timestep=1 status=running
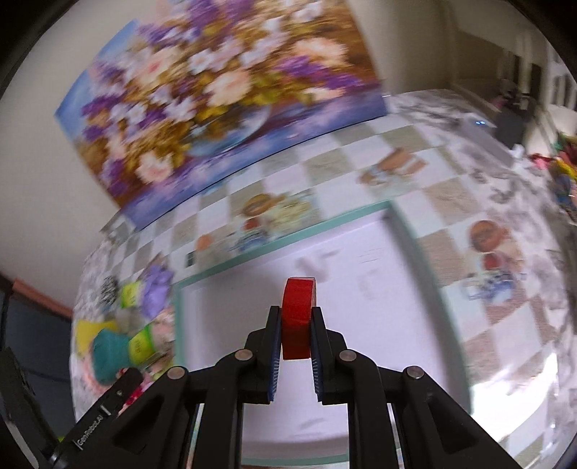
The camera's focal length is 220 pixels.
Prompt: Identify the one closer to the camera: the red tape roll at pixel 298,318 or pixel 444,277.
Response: the red tape roll at pixel 298,318

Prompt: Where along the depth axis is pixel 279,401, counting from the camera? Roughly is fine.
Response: 19 centimetres

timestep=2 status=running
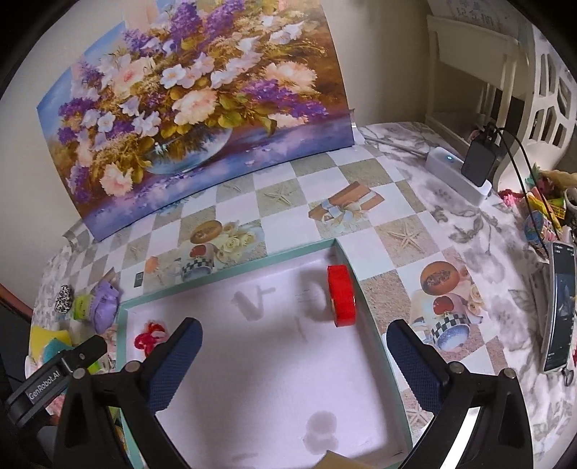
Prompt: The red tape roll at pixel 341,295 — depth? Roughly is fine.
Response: 17 centimetres

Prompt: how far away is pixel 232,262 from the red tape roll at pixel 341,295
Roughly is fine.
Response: 15 centimetres

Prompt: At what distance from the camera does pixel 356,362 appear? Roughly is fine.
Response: 18 centimetres

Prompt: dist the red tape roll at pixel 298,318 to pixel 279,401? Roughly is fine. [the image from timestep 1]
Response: 15 centimetres

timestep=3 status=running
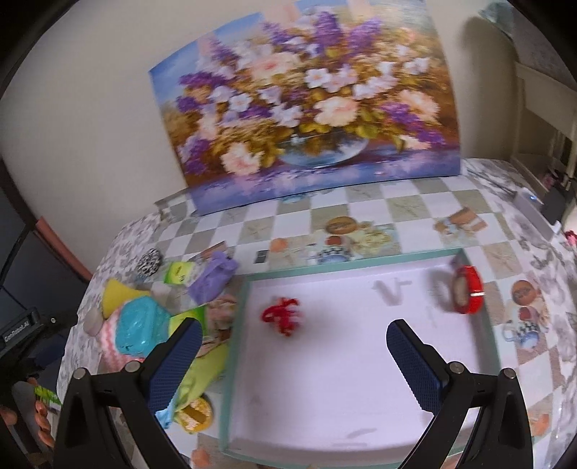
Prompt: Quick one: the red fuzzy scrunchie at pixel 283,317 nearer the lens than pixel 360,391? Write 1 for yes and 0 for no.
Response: 0

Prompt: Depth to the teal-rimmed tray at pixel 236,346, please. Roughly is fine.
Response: 24 centimetres

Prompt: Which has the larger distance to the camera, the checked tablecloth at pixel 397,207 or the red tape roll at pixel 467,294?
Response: the checked tablecloth

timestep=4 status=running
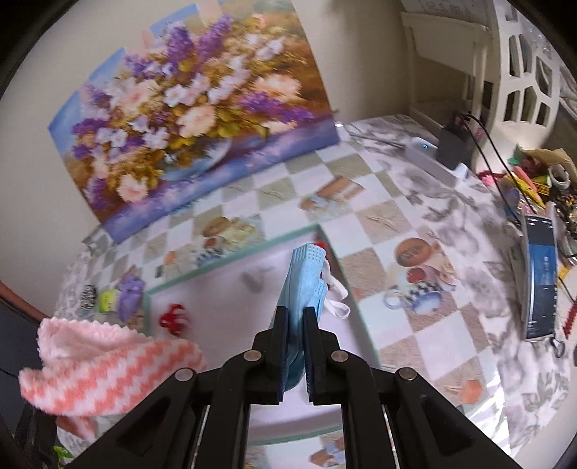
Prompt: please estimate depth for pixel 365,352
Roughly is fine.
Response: 21 centimetres

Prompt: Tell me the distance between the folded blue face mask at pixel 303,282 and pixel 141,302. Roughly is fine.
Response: 36 centimetres

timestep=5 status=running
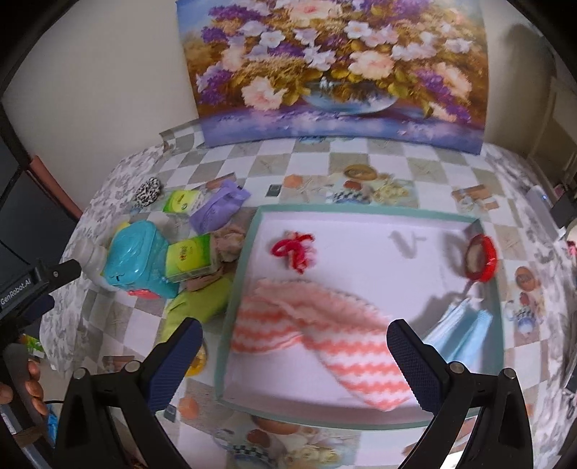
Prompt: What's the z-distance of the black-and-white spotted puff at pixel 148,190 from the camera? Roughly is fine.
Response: 35 centimetres

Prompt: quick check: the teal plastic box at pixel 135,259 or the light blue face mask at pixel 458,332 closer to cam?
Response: the light blue face mask

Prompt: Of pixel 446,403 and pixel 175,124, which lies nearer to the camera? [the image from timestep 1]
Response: pixel 446,403

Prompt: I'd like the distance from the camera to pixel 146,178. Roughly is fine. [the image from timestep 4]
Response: 37 centimetres

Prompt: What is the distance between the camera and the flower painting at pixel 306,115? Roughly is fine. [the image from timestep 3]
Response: 34 centimetres

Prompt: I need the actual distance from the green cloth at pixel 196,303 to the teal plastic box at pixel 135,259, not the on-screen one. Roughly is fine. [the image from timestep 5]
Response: 9 centimetres

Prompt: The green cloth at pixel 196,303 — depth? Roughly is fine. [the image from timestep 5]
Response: 23 centimetres

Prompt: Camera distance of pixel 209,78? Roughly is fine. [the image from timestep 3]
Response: 31 centimetres

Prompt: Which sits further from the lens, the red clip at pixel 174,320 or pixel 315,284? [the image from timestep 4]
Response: the red clip at pixel 174,320

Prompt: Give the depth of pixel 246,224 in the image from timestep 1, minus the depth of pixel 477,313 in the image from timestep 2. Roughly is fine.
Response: 14 centimetres

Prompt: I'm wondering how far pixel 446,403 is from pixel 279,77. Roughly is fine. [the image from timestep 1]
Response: 40 centimetres

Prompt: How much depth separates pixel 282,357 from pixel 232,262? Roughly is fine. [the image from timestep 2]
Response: 7 centimetres

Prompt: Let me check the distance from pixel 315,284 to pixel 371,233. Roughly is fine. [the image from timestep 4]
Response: 19 centimetres

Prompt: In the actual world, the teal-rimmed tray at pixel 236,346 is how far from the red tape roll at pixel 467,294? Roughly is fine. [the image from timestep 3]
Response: 27 centimetres

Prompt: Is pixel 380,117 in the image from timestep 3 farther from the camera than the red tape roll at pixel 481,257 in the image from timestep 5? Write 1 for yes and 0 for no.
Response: 1

